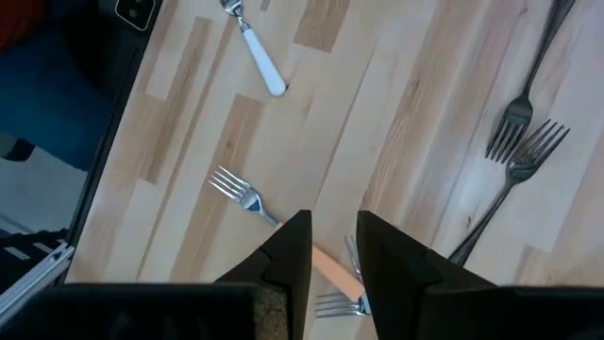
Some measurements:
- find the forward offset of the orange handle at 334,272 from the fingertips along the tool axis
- 0.156 m
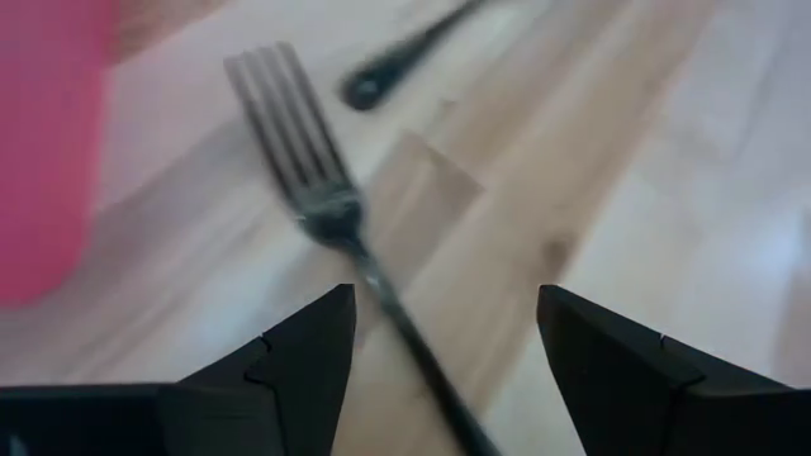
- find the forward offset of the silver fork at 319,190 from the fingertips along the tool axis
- 0.046 m
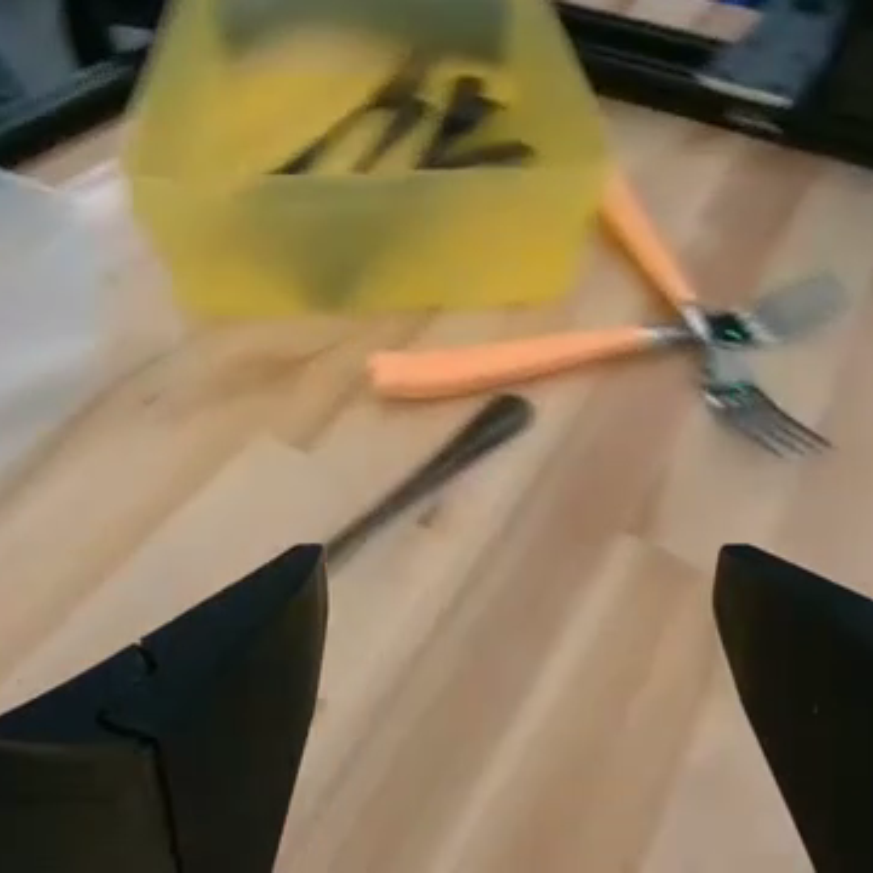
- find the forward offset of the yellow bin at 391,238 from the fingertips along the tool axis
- 0.216 m
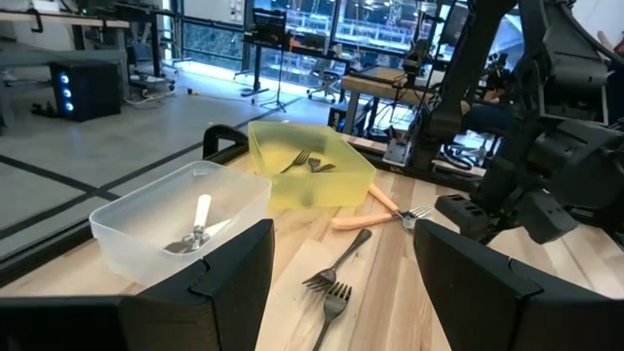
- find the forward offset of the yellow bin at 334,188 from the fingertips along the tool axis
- 0.383 m
